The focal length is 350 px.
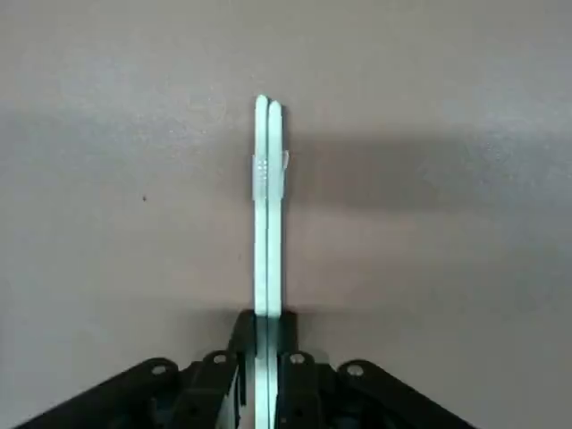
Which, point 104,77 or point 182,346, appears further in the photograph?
point 182,346

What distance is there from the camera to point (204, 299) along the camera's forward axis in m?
0.16

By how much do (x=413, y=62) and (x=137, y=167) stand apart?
11.9cm

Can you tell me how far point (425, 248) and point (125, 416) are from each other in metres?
0.12

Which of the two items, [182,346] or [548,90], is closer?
[548,90]

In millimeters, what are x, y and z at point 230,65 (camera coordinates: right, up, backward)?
(-23, 61, -136)

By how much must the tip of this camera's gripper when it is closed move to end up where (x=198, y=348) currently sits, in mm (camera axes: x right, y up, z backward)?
(-33, -10, -6)

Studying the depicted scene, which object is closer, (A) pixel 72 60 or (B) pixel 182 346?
(A) pixel 72 60

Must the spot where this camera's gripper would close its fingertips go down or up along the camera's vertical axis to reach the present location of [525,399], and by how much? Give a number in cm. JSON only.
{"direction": "down", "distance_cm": 3.2}

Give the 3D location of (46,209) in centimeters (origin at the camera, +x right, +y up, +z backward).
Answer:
(-10.7, 0.4, -15.2)

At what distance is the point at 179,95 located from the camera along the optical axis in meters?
0.14

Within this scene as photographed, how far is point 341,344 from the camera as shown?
15.8 cm

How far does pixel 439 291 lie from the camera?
0.15m

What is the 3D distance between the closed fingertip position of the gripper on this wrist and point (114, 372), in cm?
8.0

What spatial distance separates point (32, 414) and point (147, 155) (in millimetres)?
146

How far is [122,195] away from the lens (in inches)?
5.87

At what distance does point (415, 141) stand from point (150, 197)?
0.11 metres

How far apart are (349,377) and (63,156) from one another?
143 millimetres

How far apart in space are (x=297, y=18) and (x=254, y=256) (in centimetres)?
9.7

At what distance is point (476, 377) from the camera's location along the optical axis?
15.8 cm

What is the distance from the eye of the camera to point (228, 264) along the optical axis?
15.3cm

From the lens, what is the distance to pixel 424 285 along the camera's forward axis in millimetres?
150

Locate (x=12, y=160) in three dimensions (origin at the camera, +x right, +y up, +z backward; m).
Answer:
(-0.119, 0.026, -0.149)

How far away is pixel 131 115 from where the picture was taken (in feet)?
0.47

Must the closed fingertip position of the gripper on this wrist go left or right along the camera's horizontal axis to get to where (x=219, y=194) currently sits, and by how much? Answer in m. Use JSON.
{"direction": "left", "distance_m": 0.021}
